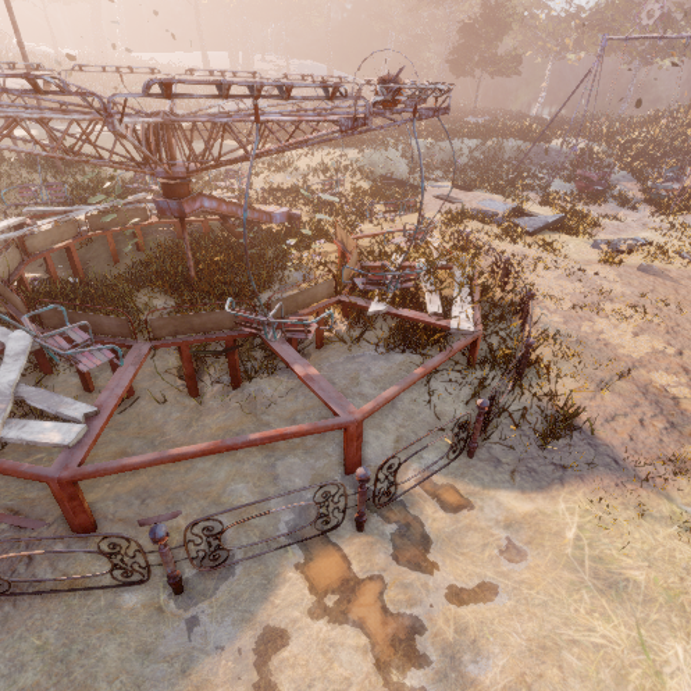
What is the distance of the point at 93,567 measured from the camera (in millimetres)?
4589

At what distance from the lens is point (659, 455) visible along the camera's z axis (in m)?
5.87

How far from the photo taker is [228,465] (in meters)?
5.95

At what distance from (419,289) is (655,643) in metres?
7.29

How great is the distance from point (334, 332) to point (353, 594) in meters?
5.14

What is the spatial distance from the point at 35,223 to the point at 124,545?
1013cm

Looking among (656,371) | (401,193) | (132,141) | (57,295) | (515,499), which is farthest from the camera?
(401,193)

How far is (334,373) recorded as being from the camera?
7487 millimetres

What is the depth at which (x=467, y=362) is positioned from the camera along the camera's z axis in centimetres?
764

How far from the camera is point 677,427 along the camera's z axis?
21.0 ft

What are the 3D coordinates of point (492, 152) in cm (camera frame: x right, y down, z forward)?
(969, -1252, 2978)

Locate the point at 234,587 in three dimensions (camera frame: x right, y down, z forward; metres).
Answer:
(-1.14, 2.49, 4.43)

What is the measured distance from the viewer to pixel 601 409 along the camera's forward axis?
6.65 meters

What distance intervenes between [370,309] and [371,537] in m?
4.03

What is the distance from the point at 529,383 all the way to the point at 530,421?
97 cm

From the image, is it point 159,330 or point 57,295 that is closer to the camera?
point 159,330

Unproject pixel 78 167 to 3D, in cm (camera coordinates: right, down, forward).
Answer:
(-1025, -677, 1804)

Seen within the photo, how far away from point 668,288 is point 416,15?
7415cm

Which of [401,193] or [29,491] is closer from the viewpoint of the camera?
[29,491]

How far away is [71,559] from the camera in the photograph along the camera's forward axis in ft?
15.2

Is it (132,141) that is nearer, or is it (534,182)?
(132,141)

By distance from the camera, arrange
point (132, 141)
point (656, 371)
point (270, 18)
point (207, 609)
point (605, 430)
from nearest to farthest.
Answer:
point (207, 609), point (132, 141), point (605, 430), point (656, 371), point (270, 18)

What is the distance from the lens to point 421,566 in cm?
465
